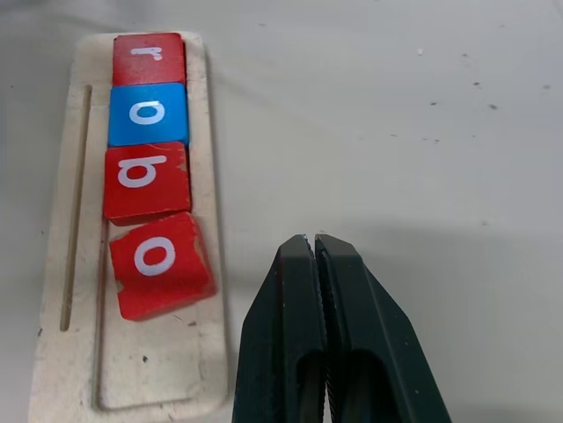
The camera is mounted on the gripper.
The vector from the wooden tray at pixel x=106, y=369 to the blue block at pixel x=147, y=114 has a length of 3.9 in.
